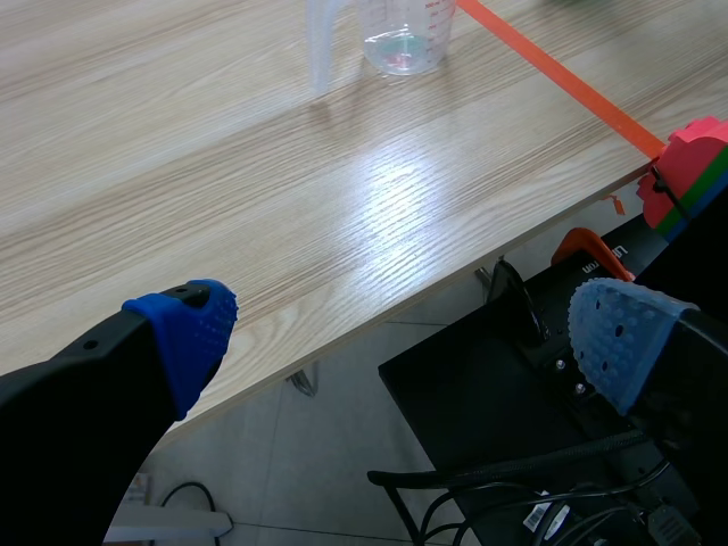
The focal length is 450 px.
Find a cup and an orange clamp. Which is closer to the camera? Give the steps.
Cup: at (405, 32), depth ≈ 34.6 cm
Orange clamp: at (593, 249), depth ≈ 52.7 cm
Comparison: 34.6 < 52.7
Closer to the camera: cup
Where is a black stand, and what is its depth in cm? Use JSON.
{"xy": [513, 399], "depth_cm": 47.1}
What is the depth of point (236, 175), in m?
0.34
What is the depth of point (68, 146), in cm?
37.0
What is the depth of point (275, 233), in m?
0.32
